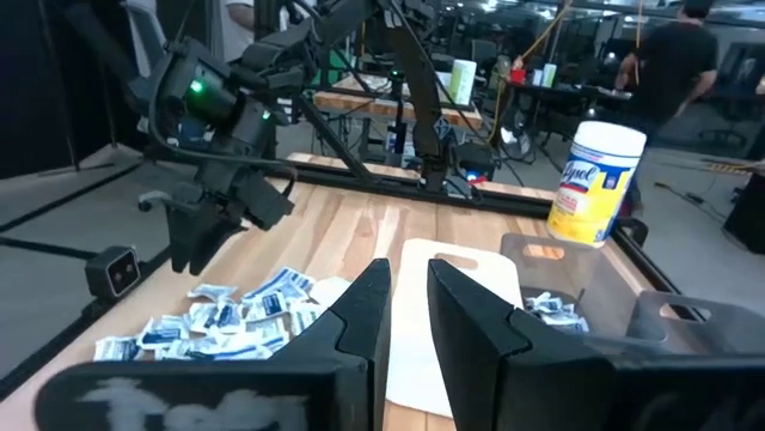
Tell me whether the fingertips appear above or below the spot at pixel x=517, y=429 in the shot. above
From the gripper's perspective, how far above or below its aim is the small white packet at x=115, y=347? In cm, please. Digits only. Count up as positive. -20.8
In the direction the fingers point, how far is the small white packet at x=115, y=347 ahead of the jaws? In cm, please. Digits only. 21.9
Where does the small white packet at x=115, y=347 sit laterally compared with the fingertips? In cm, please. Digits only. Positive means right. -28.1
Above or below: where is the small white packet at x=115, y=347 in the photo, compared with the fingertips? below
